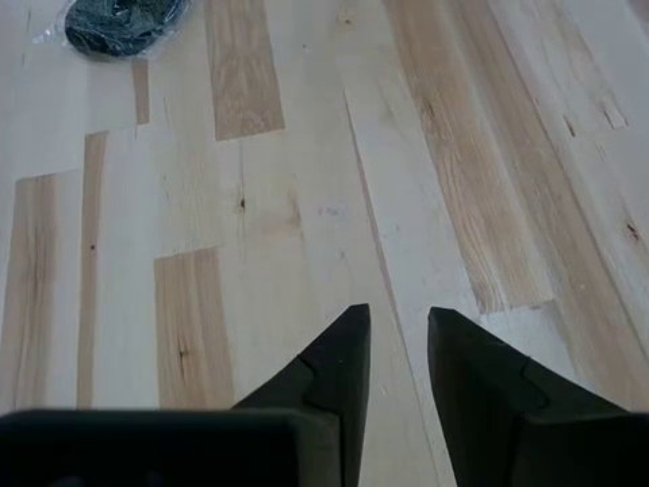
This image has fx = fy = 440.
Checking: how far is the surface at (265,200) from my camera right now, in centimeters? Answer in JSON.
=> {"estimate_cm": 27.6}
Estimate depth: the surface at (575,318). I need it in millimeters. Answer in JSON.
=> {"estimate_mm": 228}
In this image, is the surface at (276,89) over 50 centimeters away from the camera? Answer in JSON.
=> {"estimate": false}
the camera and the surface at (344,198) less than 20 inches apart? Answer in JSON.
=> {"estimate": true}
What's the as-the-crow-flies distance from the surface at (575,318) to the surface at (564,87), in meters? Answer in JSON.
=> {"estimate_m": 0.160}
